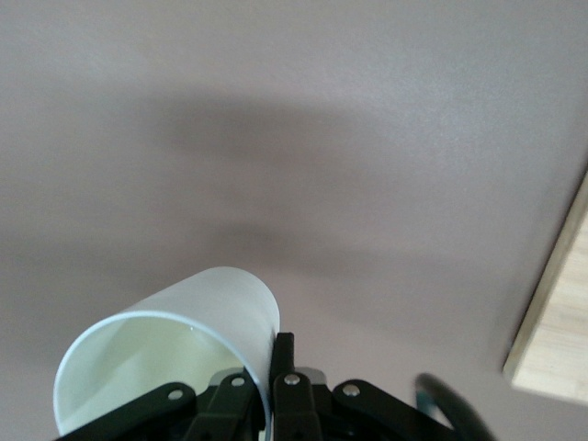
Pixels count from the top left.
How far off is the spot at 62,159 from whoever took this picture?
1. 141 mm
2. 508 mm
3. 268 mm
3
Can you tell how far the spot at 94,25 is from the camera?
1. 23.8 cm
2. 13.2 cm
1
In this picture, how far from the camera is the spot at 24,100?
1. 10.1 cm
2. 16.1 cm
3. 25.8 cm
3
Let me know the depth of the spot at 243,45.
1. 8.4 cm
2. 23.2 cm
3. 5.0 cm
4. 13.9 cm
2
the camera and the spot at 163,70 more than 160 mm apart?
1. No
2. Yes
2
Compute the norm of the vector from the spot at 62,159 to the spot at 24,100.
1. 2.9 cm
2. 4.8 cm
2
